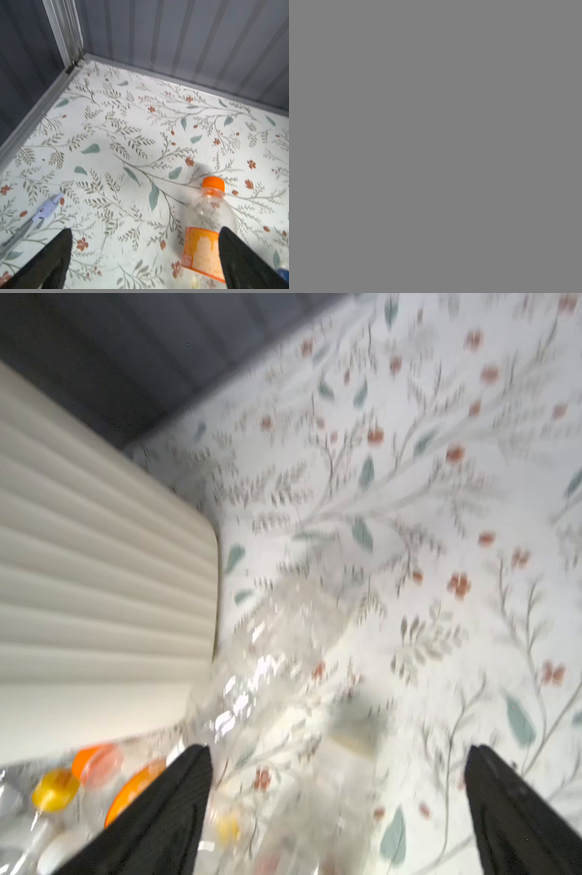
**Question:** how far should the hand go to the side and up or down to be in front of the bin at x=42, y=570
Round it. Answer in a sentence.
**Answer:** It needs 15cm left and 2cm up.

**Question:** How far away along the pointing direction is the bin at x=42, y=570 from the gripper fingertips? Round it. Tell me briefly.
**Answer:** Approximately 9cm.

